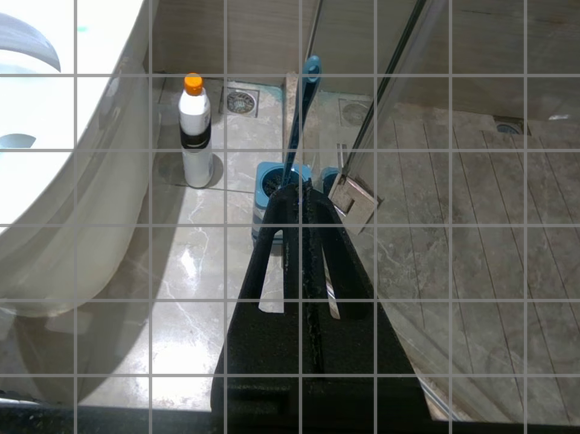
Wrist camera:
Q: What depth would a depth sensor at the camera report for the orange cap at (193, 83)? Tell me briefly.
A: It's 0.687 m away.
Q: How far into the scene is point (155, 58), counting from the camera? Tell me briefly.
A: 1.013 m from the camera.
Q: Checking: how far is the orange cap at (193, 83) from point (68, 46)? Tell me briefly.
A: Straight line: 0.229 m.
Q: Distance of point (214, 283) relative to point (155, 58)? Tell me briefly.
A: Somewhere around 0.640 m.
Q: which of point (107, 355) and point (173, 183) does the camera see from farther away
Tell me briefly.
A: Point (173, 183), it's more distant.
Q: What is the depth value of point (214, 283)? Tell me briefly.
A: Estimated at 0.790 m.
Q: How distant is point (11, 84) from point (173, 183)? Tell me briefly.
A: 0.386 m
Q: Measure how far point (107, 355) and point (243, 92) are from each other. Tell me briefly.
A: approx 0.753 m
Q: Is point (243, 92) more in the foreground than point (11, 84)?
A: no
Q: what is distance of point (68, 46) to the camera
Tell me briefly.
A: Depth: 0.493 m.
